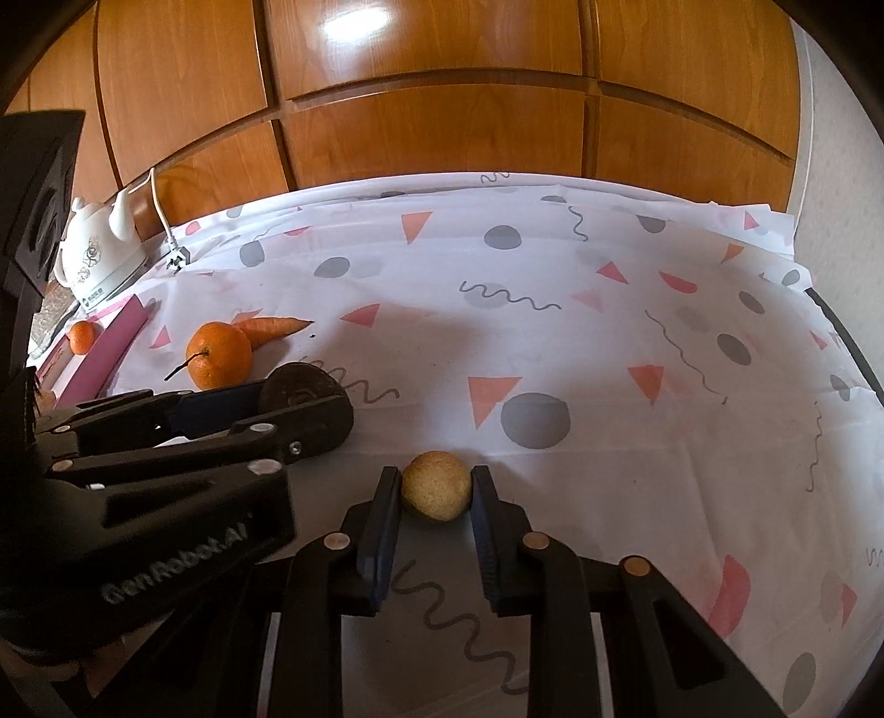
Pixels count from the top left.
the small tan fruit seen at column 437, row 484 grip opening (mm): 23
distance camera to the small tan fruit seen at column 437, row 484 (mm): 105
distance from camera to the orange seen at column 222, row 347 (mm): 154
camera-to-carrot distance (mm): 193
